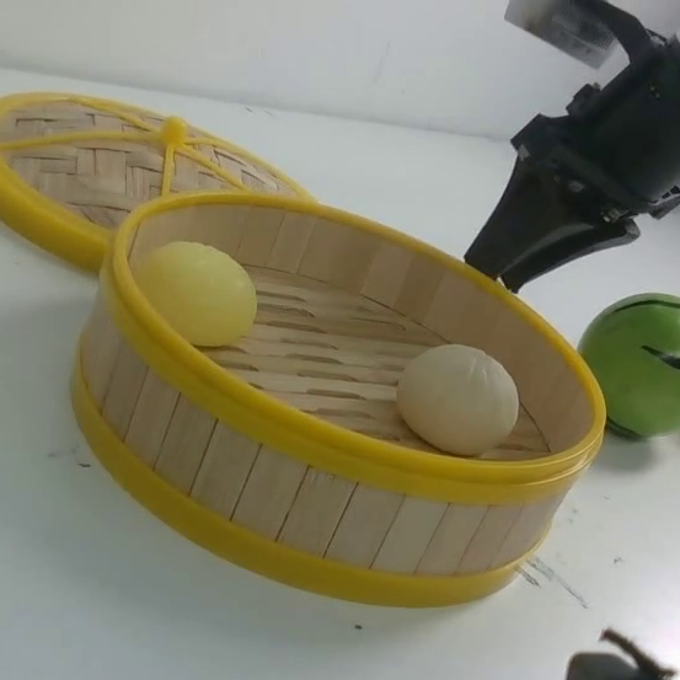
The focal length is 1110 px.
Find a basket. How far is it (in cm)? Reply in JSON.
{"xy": [247, 433], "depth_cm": 39.0}
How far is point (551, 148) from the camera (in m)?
0.527
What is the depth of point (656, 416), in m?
0.577
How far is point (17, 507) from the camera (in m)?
0.402
